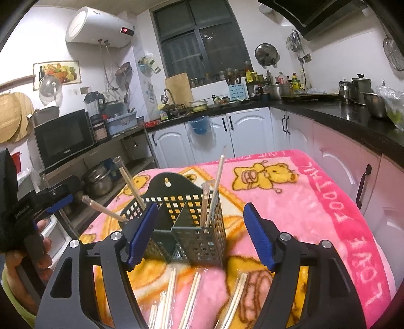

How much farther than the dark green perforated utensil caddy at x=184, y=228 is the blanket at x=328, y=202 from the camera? 0.06 metres behind.
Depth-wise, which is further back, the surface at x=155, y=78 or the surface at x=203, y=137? The surface at x=155, y=78 is farther.
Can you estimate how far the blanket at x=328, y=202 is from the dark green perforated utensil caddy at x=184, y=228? 0.33 metres
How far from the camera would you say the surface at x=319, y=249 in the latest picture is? Its depth is about 0.06 metres.
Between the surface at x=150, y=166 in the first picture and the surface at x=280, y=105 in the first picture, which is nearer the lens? The closer one is the surface at x=280, y=105 in the first picture.
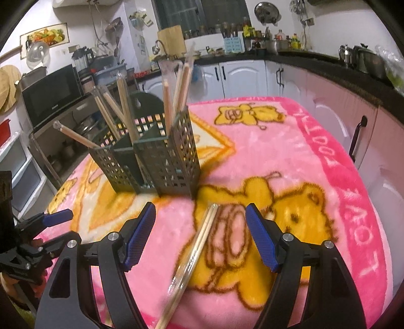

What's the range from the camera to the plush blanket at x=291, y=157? Looks like 0.26 metres.
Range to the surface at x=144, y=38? The surface at x=144, y=38 sits about 1.42 metres away.
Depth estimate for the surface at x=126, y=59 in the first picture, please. About 1.49 metres from the camera.
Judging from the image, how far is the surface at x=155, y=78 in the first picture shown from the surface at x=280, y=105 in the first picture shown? Close to 1.71 metres.
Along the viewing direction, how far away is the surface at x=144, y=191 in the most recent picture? Maybe 0.27 metres.
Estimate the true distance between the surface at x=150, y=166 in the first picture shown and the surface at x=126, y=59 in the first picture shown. ~1.45 metres
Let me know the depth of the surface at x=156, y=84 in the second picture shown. The surface at x=156, y=84 in the second picture shown sits about 1.35 metres away.
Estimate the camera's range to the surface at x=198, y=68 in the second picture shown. Around 1.16 metres.
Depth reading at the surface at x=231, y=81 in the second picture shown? Depth: 1.22 metres.
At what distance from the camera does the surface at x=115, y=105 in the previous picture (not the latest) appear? The camera is 1.33 metres from the surface at x=115, y=105 in the previous picture (not the latest).
